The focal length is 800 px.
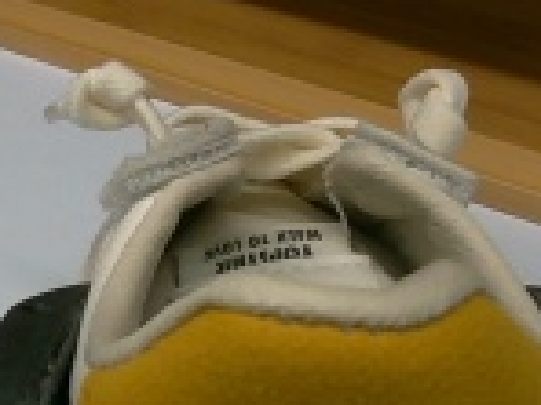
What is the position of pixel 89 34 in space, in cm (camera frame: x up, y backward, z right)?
(5.9, -28.6, -6.4)

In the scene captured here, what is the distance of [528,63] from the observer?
0.286 meters

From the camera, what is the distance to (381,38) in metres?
0.297

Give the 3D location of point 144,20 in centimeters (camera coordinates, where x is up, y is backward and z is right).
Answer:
(6.7, -30.2, -4.7)

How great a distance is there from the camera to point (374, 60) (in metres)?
0.286

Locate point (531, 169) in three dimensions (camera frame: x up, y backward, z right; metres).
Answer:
(0.009, -0.236, 0.075)

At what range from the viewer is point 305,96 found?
261 mm

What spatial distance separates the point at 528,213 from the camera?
0.758ft

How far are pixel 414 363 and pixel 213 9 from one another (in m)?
0.258

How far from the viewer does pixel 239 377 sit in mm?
67

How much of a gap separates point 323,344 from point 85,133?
0.204 meters

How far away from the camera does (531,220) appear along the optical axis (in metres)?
0.232

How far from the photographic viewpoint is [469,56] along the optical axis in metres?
0.288

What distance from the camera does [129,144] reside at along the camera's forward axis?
0.254 meters

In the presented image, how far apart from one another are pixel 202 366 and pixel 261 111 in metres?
0.194
